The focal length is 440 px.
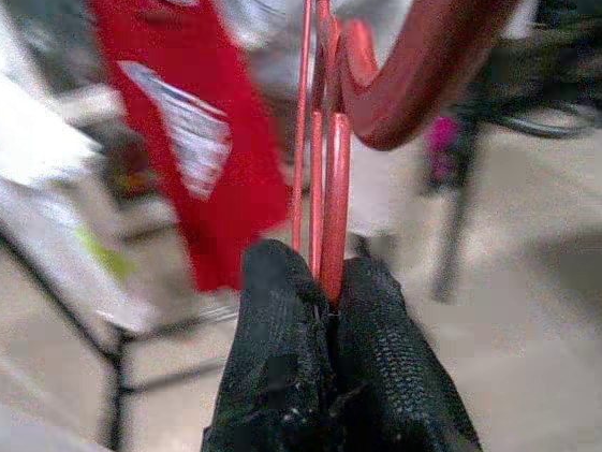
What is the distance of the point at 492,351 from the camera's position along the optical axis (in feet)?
2.99

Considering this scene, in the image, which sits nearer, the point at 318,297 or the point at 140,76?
the point at 318,297

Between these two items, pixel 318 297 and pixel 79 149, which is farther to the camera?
pixel 79 149

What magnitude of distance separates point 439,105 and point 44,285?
0.81 meters

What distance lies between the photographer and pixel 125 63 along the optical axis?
23.52 inches

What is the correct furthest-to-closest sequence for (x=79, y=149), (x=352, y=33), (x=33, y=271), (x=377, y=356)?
1. (x=33, y=271)
2. (x=79, y=149)
3. (x=352, y=33)
4. (x=377, y=356)

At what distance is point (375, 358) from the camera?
6.2 centimetres

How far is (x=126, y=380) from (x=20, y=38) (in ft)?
2.56

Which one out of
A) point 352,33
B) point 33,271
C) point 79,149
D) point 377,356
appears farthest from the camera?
point 33,271

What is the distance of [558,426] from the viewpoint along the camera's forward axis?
0.82 m

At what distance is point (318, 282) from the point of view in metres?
0.08

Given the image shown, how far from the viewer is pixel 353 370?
63mm

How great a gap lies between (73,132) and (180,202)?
0.842ft

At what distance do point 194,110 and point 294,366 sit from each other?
22.44 inches

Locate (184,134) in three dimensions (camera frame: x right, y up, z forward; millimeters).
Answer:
(-170, 132, 621)

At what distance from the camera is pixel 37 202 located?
0.57 m

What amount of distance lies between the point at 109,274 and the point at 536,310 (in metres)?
0.88

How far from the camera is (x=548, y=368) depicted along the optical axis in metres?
0.88

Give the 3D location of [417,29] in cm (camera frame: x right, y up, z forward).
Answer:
(1.8, 3.1, 6.8)

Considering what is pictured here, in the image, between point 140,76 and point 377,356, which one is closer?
point 377,356

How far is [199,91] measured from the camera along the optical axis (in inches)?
22.00

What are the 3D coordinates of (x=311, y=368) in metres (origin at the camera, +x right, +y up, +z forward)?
(0.001, -0.020, 0.060)
